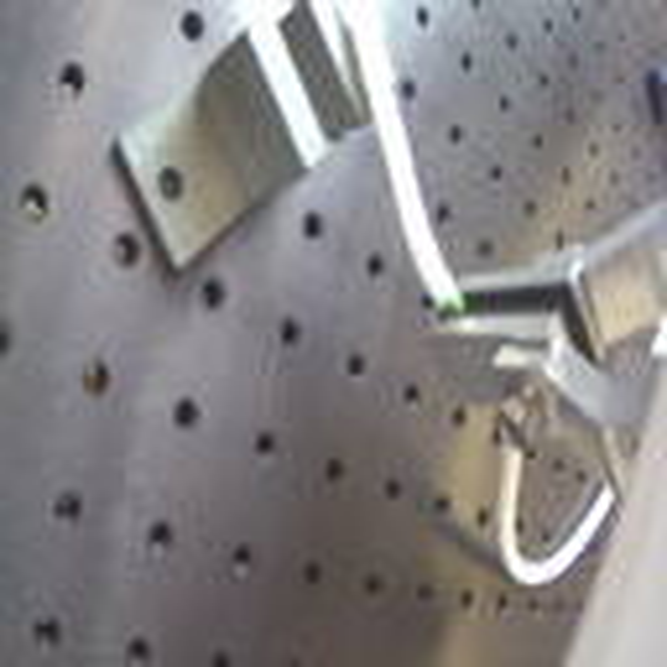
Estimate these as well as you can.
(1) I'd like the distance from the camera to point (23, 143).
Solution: 11 centimetres
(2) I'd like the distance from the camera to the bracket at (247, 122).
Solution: 13 centimetres
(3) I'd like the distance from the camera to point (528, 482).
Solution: 22 centimetres
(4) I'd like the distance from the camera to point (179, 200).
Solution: 13 centimetres
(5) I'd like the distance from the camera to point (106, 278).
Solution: 12 centimetres
